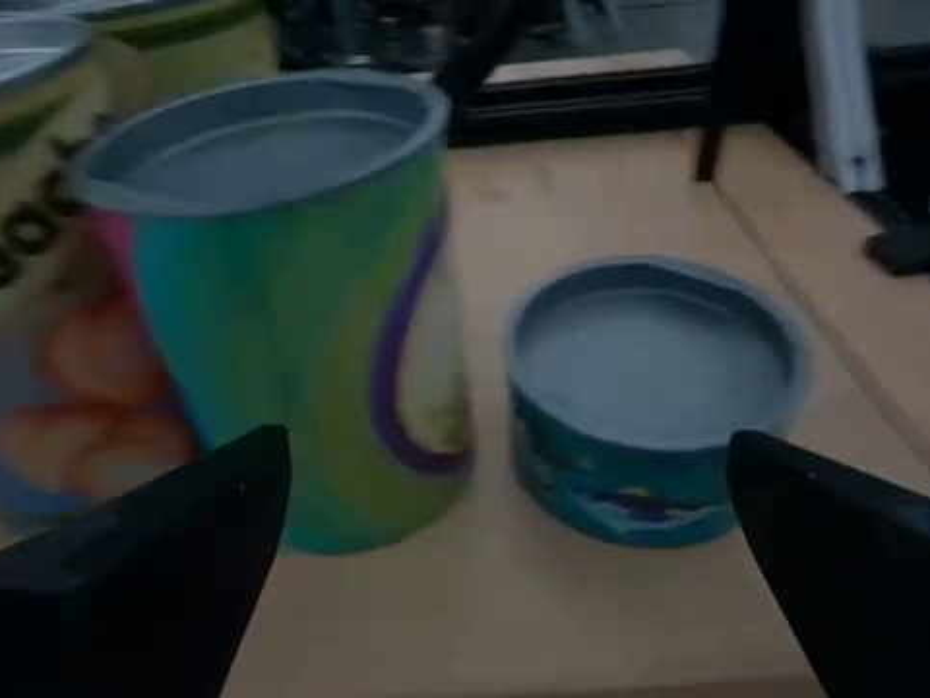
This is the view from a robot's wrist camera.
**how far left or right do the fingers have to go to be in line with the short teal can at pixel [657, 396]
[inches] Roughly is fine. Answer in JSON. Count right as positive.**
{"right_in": 1}

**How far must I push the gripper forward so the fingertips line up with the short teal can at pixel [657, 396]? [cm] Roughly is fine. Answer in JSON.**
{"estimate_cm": 2}

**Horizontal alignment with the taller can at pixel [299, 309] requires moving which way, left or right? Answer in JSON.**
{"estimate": "left"}

